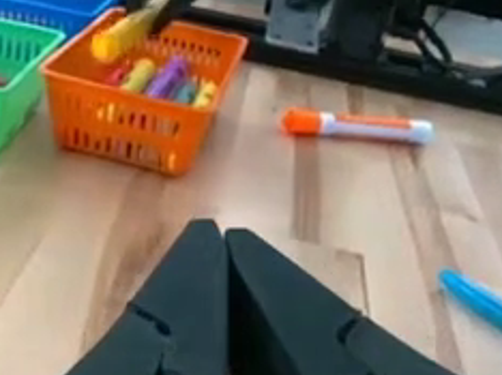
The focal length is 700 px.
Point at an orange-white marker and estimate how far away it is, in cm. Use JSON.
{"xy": [305, 121], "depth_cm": 52.6}
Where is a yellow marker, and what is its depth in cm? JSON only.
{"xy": [121, 39], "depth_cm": 46.0}
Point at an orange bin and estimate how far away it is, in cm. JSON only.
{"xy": [114, 125], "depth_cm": 43.2}
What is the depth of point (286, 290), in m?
0.08
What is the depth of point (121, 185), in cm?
42.8
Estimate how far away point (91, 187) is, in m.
0.42
